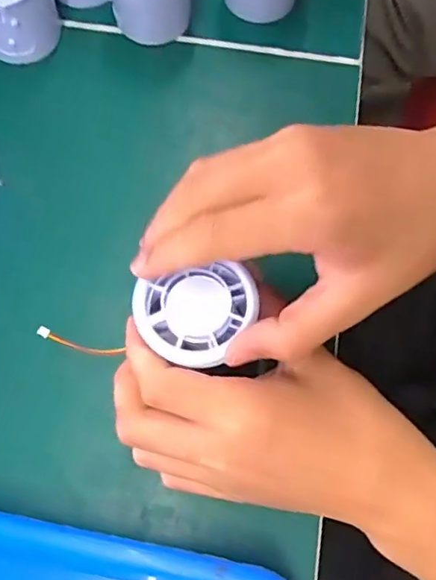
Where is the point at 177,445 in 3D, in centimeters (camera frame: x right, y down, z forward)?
(-1.8, 7.1, 25.6)

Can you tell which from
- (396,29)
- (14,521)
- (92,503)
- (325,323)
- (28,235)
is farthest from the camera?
(396,29)

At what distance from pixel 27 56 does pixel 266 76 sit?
156 millimetres

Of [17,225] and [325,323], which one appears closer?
[325,323]

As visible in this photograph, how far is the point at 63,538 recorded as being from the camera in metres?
0.261

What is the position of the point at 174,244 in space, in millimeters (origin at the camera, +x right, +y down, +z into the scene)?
(-18, -19, 241)

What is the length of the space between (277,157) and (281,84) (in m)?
0.178

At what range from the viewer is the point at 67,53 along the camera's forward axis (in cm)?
38.5

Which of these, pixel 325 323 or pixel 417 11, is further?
pixel 417 11

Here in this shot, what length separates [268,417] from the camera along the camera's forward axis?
0.237 m

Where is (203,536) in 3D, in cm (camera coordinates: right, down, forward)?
(-0.7, 12.7, 28.8)

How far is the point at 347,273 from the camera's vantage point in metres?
0.232

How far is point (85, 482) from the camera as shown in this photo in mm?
301

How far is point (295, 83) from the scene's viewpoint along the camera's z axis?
1.248ft

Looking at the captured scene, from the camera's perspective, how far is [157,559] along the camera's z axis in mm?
259

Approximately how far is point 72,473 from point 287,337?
149 mm

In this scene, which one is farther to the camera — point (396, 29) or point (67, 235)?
point (396, 29)

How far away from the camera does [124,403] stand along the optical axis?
26.4 cm

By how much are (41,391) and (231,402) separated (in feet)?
0.442

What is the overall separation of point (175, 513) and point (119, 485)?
0.110 ft

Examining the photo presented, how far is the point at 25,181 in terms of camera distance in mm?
353

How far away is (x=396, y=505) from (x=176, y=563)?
10.3 cm

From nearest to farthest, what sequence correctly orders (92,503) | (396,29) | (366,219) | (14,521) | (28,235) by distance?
(366,219)
(14,521)
(92,503)
(28,235)
(396,29)
